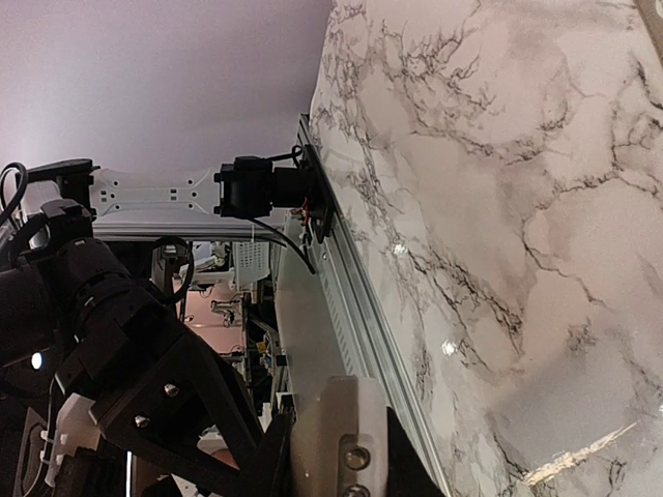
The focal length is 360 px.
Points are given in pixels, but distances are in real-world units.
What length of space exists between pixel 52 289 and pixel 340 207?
330 millimetres

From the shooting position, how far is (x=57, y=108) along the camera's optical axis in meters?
0.540

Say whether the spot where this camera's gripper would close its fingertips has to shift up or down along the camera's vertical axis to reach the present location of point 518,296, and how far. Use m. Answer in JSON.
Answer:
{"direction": "up", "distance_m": 0.026}

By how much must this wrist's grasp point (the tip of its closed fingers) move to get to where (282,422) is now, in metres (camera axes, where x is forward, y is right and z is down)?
(-0.008, -0.013, -0.004)

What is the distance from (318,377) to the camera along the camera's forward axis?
1.753ft

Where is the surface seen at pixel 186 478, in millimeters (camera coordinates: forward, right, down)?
(121, -57, 98)

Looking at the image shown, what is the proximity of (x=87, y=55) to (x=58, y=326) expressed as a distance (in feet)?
1.913

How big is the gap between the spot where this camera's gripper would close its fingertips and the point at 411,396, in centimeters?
18.7

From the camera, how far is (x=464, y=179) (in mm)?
202

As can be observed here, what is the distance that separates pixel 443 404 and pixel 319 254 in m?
0.335

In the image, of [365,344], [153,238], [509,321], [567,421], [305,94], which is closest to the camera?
[567,421]

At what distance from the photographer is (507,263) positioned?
0.548 ft

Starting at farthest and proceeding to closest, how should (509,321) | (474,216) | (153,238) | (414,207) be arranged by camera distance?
(153,238), (414,207), (474,216), (509,321)

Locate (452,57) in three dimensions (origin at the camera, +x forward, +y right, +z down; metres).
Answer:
(0.204, 0.086, -0.125)

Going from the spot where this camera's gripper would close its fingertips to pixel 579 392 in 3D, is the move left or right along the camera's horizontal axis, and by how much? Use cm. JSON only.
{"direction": "right", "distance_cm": 10.6}

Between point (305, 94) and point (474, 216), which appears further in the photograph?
point (305, 94)

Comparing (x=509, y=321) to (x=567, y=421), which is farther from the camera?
(x=509, y=321)

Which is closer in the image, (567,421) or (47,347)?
(567,421)

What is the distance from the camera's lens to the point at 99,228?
2.436 feet

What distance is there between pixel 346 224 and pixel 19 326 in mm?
342

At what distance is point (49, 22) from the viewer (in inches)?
16.77

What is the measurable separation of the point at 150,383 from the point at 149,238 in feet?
2.426

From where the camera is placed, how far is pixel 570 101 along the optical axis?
0.397 feet

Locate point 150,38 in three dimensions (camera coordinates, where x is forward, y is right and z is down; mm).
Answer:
(511, -307, -368)

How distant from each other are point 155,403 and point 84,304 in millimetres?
79

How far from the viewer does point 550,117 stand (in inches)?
5.25

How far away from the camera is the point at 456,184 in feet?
0.691
